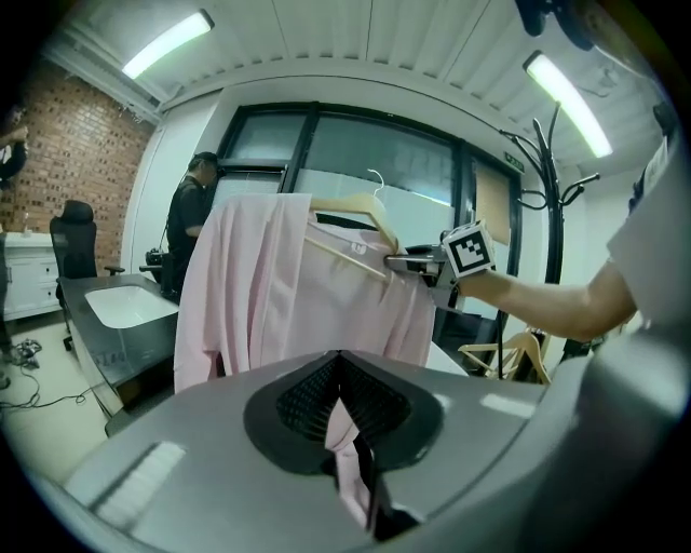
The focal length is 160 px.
Prompt: Find the depth of the point at (365, 305).
Response: approx. 0.308m

Prompt: Which is farther away in this picture, the point at (396, 332) or the point at (471, 169)?
Response: the point at (471, 169)

Prompt: depth from camera for the point at (370, 306)
Response: approx. 0.311m

Prompt: Where along the depth axis is the point at (364, 327), counting from the camera?
Response: approx. 0.308m

